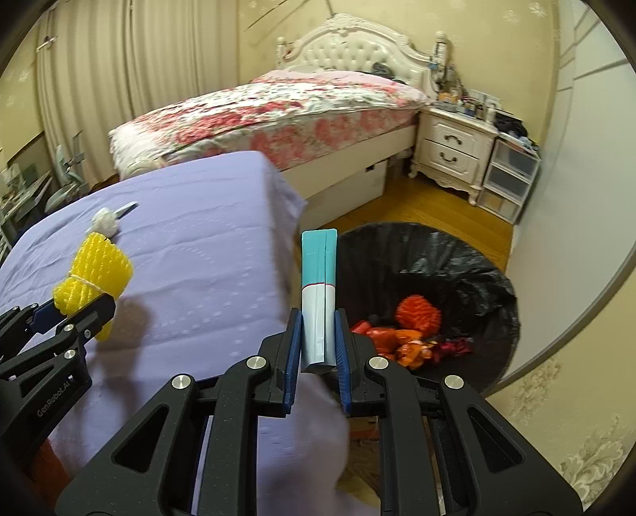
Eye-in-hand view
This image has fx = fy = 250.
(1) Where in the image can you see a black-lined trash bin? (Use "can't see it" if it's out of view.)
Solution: (456, 254)
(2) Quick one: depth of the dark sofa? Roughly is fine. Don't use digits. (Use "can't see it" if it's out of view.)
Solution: can't see it
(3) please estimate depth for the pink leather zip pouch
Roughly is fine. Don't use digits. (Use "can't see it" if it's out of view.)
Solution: can't see it
